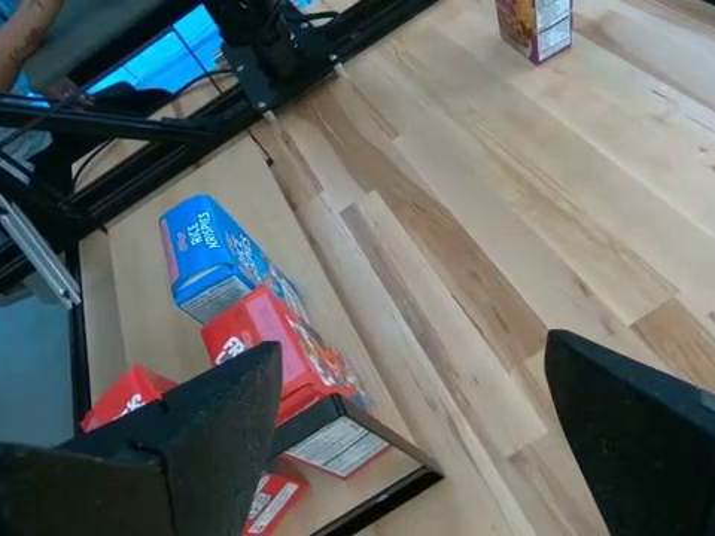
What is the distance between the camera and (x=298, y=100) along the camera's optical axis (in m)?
0.627

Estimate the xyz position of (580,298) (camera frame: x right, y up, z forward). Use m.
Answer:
(0.168, -0.023, 0.360)

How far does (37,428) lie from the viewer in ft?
5.471

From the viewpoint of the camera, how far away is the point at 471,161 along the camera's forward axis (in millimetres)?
467

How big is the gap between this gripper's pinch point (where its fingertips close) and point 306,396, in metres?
0.122

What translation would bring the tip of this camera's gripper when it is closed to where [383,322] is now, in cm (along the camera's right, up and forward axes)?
(1.0, -2.8, 30.5)

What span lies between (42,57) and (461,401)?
950mm

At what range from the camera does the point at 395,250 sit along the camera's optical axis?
0.447 meters

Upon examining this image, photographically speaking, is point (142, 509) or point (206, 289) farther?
point (206, 289)

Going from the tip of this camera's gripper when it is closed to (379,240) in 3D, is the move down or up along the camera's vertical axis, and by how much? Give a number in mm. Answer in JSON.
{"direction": "up", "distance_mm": 45}

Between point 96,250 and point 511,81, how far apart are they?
541 mm

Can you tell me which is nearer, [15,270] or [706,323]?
[706,323]

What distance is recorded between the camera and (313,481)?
0.316 meters

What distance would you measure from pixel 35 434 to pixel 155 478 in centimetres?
200.4

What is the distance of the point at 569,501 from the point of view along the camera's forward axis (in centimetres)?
29.8

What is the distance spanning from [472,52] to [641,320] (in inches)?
14.18

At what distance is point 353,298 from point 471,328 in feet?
0.363

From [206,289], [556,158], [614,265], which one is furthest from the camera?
[556,158]

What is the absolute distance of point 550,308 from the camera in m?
0.365

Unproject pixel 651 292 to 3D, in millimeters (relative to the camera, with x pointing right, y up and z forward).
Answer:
(213, -18, 342)

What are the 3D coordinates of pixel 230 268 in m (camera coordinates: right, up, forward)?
(-0.072, 0.000, 0.276)

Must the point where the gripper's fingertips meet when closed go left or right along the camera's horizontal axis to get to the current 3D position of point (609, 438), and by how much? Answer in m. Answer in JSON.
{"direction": "right", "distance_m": 0.030}

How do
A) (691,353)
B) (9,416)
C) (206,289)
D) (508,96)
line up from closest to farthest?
(206,289) < (691,353) < (508,96) < (9,416)

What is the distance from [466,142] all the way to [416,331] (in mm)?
206

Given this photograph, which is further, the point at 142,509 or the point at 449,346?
the point at 449,346

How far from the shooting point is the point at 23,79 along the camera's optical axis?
866 millimetres

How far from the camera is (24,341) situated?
1.944 metres
